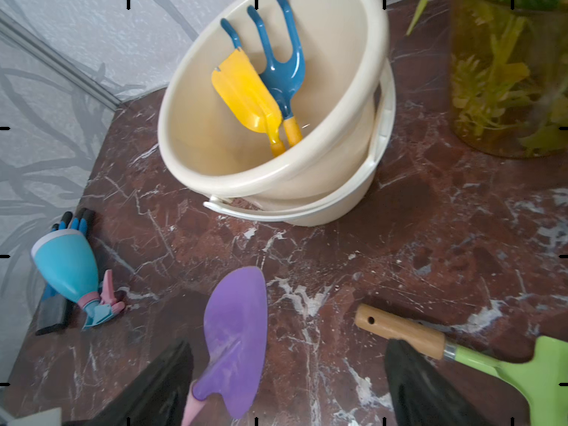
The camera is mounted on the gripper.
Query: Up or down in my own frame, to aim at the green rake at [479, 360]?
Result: down
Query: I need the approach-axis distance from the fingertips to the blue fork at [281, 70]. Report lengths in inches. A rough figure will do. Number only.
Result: 10
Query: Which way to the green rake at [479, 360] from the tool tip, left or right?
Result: right
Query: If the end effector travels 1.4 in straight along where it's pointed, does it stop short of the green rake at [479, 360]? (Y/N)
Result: Y
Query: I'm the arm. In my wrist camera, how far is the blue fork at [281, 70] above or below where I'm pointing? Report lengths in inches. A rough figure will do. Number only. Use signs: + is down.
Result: -3
